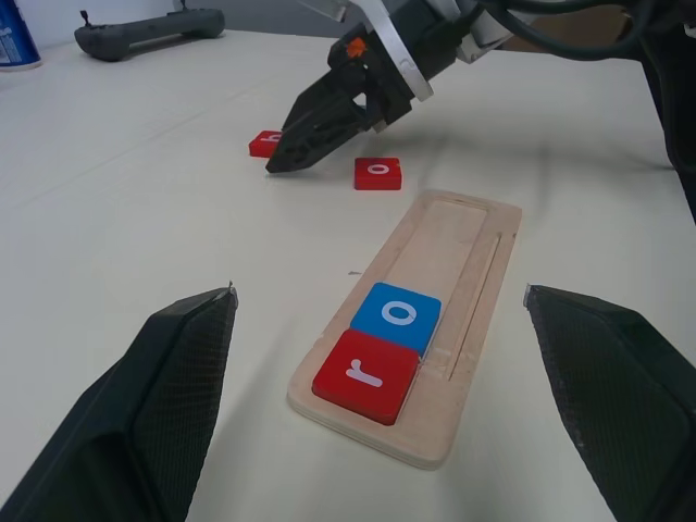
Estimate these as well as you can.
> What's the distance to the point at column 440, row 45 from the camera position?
Around 10.4 inches.
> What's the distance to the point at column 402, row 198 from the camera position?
Around 11.9 inches.
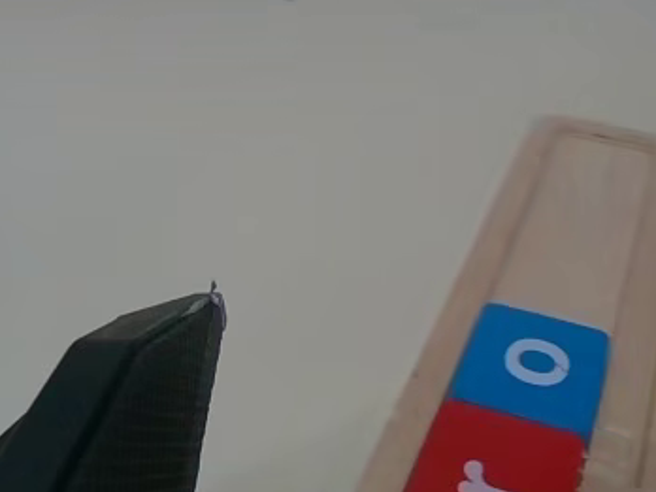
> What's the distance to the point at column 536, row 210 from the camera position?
Around 9.1 inches.
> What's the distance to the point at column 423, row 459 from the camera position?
Around 5.8 inches.
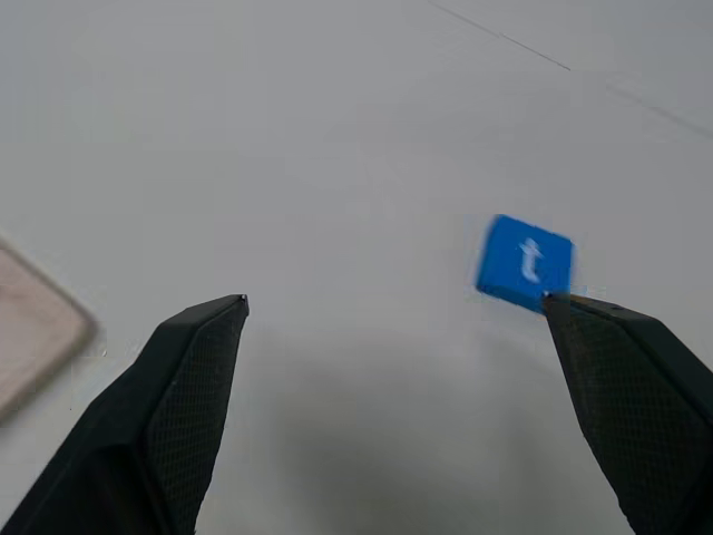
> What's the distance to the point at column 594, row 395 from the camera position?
Around 3.2 inches.
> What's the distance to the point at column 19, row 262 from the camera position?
Around 5.6 inches.
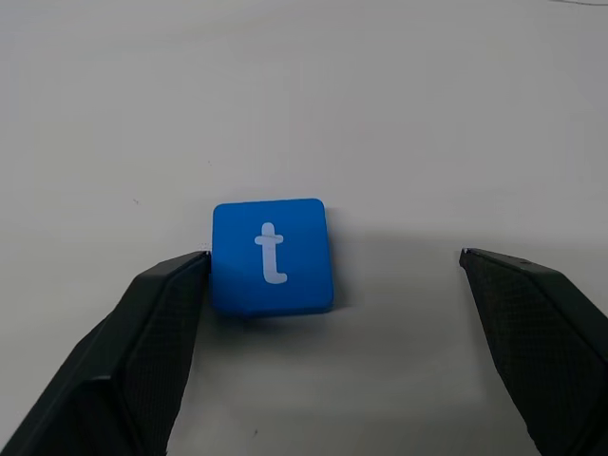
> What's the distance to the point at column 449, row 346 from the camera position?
Around 3.8 inches.
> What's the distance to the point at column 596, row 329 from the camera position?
Around 2.4 inches.
